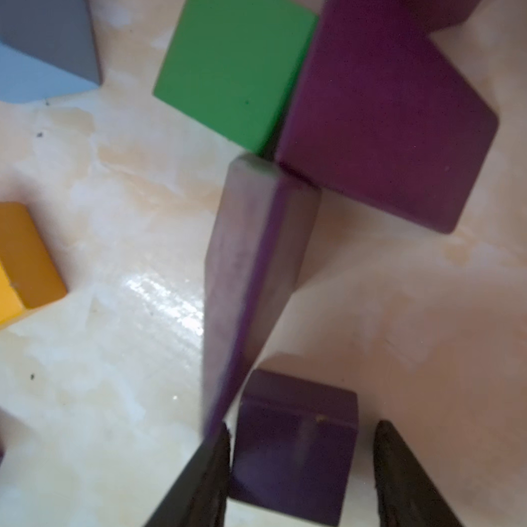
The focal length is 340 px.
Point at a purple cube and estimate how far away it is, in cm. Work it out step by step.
Location: (297, 429)
Endpoints: (236, 435), (351, 459)
Apparent size = √((351 - 236)² + (459 - 435)²) = 117 px
Real size ≈ 3.0 cm
Depth = focal length · real size / apparent size = 340 · 3.0 / 117 = 8.7 cm
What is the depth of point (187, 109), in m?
0.077
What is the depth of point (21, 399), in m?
0.112
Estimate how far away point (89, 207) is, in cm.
10.0
